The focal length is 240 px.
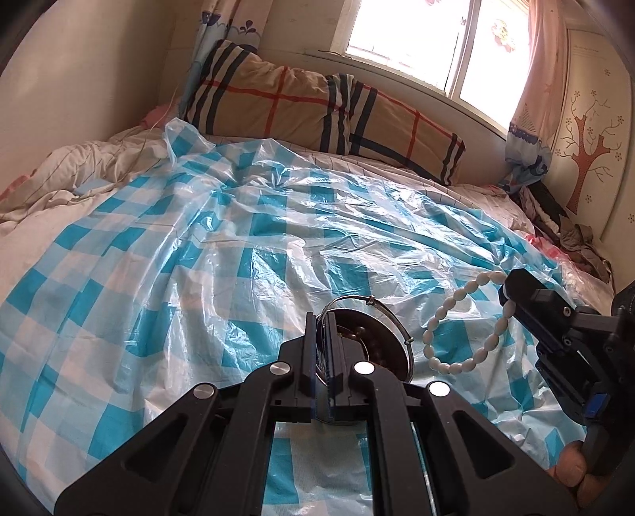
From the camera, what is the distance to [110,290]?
19.0 centimetres

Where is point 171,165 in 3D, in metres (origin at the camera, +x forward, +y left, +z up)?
(0.448, 0.320, 0.206)

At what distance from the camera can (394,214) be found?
0.56 m

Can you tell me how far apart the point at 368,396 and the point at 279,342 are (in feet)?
0.54

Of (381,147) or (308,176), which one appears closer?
(308,176)

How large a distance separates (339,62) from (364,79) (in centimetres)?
13.6

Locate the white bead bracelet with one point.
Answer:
(462, 318)

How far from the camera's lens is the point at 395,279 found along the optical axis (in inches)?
13.10

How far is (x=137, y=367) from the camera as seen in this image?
15.7 cm

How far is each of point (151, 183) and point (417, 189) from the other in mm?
771

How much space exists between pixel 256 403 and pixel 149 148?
75.3 cm

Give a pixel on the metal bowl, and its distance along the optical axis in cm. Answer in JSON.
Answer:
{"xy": [391, 341], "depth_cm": 21.6}

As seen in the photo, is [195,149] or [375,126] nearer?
[195,149]

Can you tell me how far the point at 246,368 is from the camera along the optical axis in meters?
0.18

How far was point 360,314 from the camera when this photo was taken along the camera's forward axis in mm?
230

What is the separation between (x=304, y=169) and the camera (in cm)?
67.9

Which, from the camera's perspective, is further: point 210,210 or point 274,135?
point 274,135

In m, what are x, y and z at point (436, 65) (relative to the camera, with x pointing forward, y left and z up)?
(0.938, -0.689, 1.102)

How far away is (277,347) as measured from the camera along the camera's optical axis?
0.22 m
